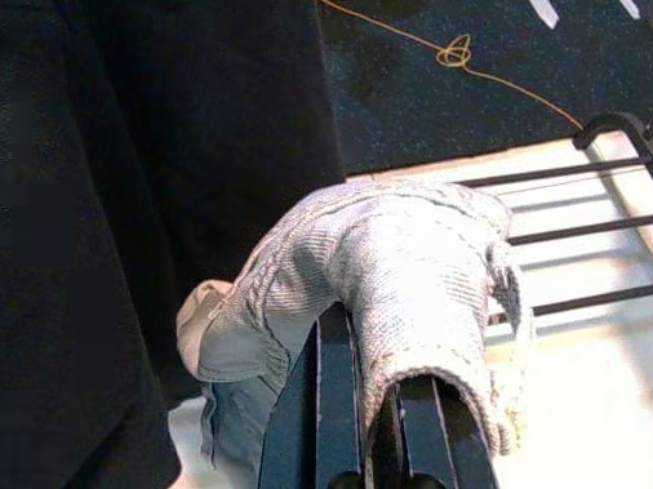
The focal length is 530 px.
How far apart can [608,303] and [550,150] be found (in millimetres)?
314

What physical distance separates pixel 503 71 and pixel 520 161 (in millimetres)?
222

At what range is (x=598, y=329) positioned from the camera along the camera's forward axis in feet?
2.728

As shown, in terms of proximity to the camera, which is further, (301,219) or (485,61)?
(485,61)

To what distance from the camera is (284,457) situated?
68mm

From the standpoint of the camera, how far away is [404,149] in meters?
0.972

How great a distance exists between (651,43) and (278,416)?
1364mm

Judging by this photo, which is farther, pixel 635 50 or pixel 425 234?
pixel 635 50

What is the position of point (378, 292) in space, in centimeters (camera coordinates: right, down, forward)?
(0.8, 0.7, 8.2)

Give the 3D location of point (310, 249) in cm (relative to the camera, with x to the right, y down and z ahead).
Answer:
(-0.4, 0.1, 11.6)

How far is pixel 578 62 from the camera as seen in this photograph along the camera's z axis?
3.612 feet

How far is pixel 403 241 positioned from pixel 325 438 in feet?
0.135

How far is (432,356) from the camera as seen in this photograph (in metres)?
0.071

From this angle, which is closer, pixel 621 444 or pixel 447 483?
pixel 447 483

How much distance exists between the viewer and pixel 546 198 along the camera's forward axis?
3.101ft

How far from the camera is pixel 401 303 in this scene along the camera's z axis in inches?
3.07

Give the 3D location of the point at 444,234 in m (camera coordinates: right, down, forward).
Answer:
(0.023, -0.002, 0.103)

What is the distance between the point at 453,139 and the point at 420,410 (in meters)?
0.972

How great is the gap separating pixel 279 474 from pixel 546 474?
78.2 centimetres

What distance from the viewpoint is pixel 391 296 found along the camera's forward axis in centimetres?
8.0

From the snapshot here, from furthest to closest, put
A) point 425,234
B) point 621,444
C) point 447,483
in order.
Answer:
point 621,444 → point 425,234 → point 447,483

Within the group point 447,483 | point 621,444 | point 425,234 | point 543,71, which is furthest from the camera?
point 543,71

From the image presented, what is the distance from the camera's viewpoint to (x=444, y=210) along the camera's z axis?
0.113 metres
